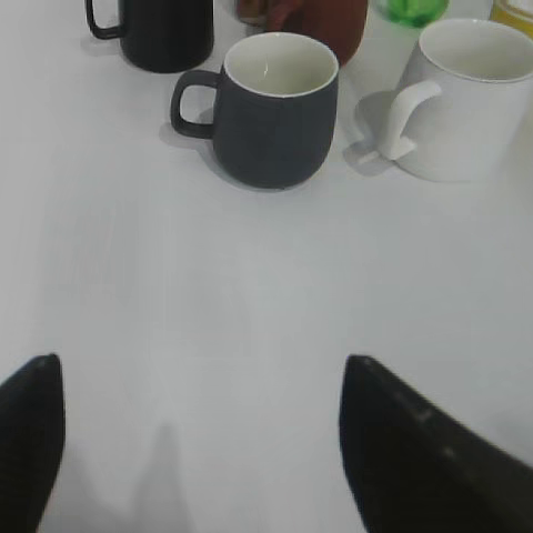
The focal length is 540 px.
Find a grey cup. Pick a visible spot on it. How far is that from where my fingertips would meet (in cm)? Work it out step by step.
Where the fingertips would meet: pixel (196, 392), depth ~ 12.0 cm
Grey cup: pixel (270, 106), depth ~ 34.7 cm
Ahead = object depth - fingertip depth = 34.7 - 12.0 = 22.7 cm
Right of the fingertips ~ 5.1 cm
Down from the fingertips ~ -12.2 cm
Straight-line distance = sqrt(ahead**2 + right**2 + down**2) = sqrt(22.7**2 + 5.1**2 + (-12.2)**2) = 26.3 cm
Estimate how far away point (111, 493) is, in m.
0.267
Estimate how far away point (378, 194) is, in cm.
40.0
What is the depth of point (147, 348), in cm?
31.9
